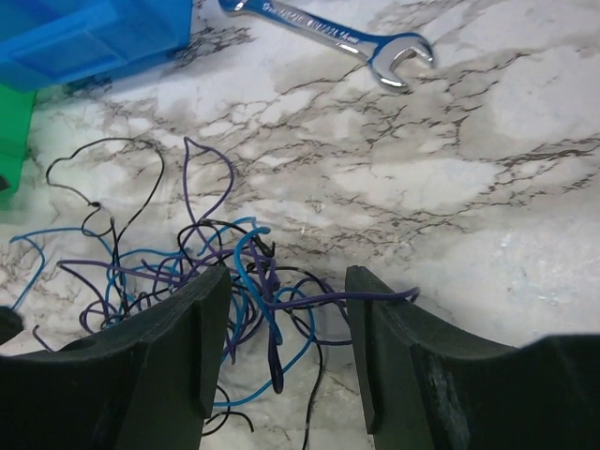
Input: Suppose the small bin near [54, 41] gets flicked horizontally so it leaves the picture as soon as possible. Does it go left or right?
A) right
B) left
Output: B
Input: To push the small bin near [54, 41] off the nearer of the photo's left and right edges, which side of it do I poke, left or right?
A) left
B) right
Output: B
